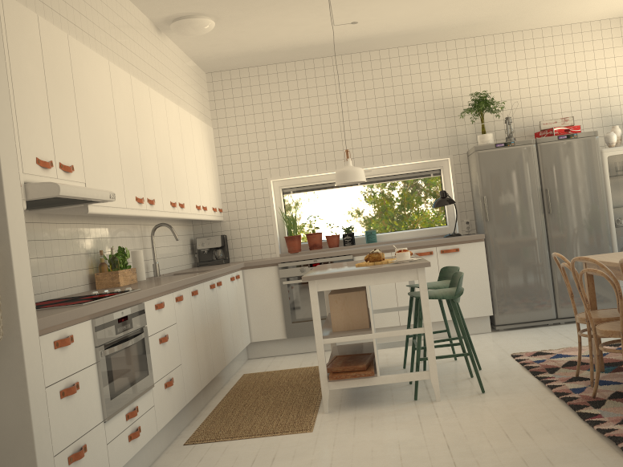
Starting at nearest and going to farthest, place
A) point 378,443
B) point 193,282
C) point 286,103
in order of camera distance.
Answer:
point 378,443, point 193,282, point 286,103

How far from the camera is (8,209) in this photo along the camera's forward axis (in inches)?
94.2

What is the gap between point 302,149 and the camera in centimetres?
728

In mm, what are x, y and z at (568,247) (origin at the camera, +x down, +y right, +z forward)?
(131, 2384, 6567)

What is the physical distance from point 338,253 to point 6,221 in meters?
4.48

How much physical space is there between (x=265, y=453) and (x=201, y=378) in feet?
3.88

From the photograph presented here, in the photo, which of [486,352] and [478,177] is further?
[478,177]

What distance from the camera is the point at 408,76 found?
7.19 m

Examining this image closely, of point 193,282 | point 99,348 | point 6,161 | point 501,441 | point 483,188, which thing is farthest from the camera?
point 483,188

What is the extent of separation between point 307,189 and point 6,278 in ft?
17.1

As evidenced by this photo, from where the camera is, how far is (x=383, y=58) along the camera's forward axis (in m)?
7.21

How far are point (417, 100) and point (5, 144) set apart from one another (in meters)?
5.31

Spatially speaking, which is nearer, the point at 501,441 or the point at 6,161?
the point at 6,161

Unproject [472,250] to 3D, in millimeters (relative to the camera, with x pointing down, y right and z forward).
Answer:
(161, 1500, 6603)

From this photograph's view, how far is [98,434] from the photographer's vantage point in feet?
9.91

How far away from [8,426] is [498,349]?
426 centimetres

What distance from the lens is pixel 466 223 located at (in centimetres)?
714

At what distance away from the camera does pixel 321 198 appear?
7.45m

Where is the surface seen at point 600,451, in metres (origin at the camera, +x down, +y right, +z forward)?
(0.97, 1.29, 3.14)

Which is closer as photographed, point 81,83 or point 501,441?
point 501,441

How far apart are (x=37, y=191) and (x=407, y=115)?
4.72 metres

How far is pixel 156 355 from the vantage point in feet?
12.8

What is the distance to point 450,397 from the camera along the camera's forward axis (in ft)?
14.5
